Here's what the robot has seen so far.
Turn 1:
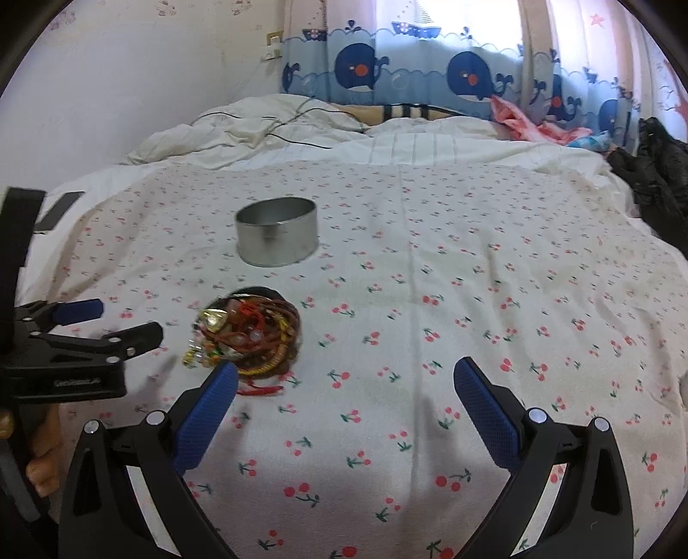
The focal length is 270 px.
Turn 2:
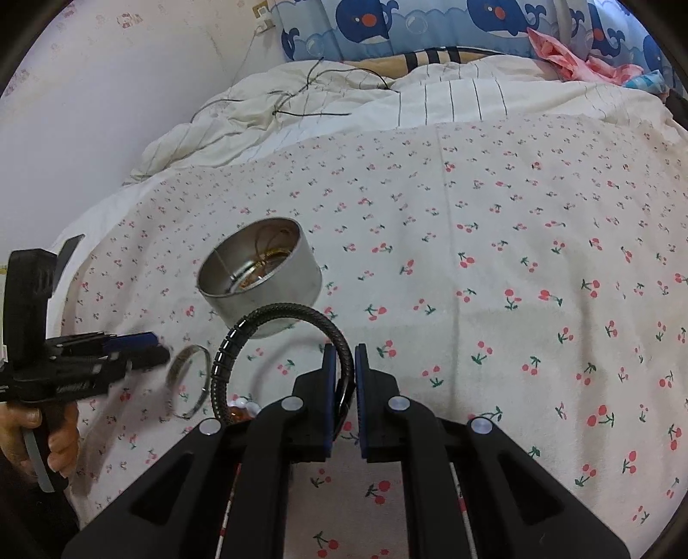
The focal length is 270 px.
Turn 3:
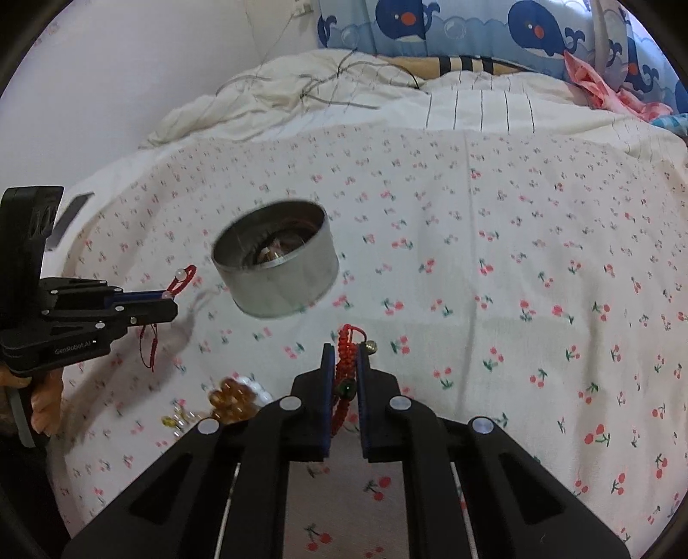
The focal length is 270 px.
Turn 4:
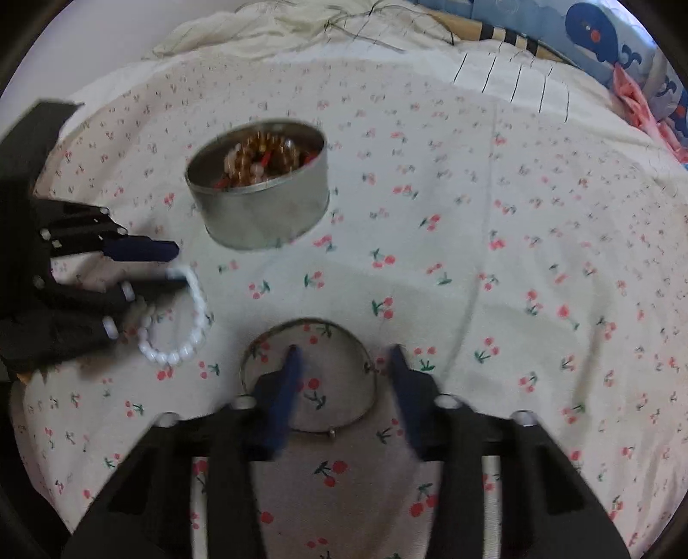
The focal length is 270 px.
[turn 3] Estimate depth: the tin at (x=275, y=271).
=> 16.8 cm
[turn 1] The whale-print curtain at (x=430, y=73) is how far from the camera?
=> 76.7 cm
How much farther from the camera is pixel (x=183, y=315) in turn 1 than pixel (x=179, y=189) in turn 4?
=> 3.6 cm
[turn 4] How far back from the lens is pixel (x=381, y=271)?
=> 14.4 cm
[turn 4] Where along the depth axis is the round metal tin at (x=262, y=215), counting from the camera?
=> 14.3 cm
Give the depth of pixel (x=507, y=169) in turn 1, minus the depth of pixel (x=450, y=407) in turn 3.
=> 37.2 cm
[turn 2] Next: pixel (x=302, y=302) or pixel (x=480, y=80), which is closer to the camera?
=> pixel (x=302, y=302)
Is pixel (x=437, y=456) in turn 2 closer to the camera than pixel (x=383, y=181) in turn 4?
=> yes
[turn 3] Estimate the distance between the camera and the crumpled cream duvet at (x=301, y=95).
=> 61.8 cm
